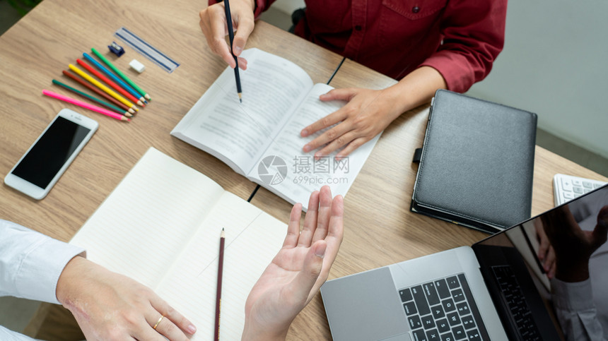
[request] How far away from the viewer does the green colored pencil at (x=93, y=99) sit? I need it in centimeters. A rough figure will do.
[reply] The camera is 70cm from the green colored pencil at (x=93, y=99).
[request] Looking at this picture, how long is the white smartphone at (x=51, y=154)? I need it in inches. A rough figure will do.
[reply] Estimated 6in.
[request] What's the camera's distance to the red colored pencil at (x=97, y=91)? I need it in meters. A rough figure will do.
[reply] Depth: 0.70m.
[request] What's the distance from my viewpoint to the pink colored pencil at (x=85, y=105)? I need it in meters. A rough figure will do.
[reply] Maybe 0.69m.
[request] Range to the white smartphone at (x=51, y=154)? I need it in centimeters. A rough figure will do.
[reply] Somewhere near 65cm.
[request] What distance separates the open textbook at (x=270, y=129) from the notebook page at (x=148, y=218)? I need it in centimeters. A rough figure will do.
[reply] It's about 24cm.
